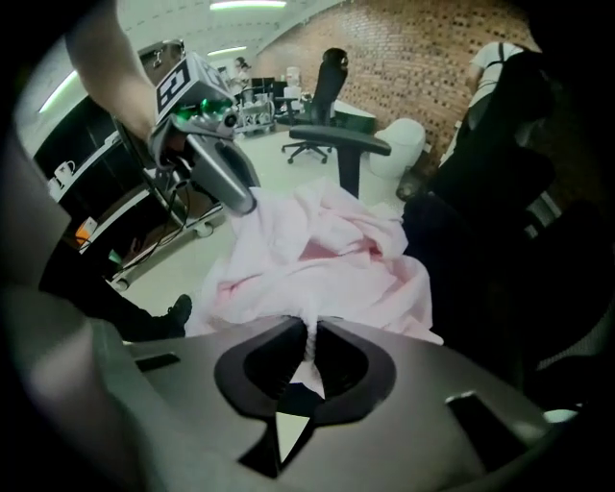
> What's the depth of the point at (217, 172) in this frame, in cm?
Around 10.9 cm.
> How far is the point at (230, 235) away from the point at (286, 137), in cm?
My estimate is 203.8 cm.
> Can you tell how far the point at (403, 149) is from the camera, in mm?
1065 mm from the camera.
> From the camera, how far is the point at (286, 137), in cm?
Depth: 202.9 cm.
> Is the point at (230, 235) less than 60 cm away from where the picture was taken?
no
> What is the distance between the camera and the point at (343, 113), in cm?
Looks like 136.3 cm.
